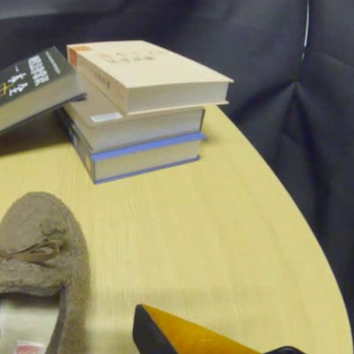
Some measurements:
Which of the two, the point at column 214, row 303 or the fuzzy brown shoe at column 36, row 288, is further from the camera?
the point at column 214, row 303
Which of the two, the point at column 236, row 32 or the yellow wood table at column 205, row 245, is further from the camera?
the point at column 236, row 32
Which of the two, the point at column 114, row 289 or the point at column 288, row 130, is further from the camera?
the point at column 288, row 130
